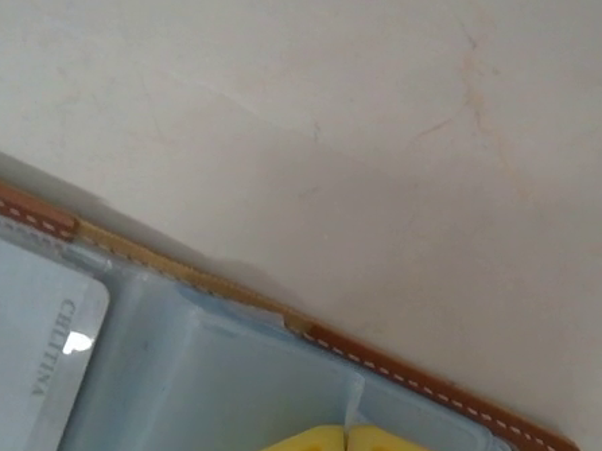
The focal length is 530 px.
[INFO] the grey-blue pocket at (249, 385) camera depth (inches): 4
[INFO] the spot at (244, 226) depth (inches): 4
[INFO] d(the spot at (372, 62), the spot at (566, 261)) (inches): 2
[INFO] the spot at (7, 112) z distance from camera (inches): 4
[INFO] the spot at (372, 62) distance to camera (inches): 4
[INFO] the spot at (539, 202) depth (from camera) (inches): 4
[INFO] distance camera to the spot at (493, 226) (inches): 4
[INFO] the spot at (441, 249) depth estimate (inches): 4
